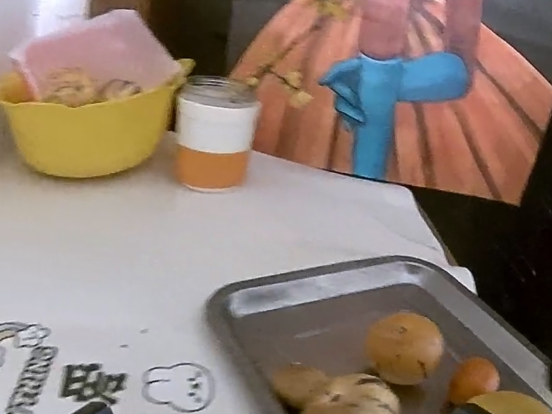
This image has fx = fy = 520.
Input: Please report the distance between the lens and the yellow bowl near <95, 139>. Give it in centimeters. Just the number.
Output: 45.6
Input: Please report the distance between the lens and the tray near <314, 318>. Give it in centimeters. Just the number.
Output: 37.2
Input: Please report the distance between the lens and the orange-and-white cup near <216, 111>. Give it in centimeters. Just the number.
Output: 48.3
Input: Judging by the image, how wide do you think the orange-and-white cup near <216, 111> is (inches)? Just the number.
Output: 3.0
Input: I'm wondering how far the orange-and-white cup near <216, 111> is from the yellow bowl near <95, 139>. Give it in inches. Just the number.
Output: 4.7
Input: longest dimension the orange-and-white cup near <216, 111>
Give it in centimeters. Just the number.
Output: 11.8
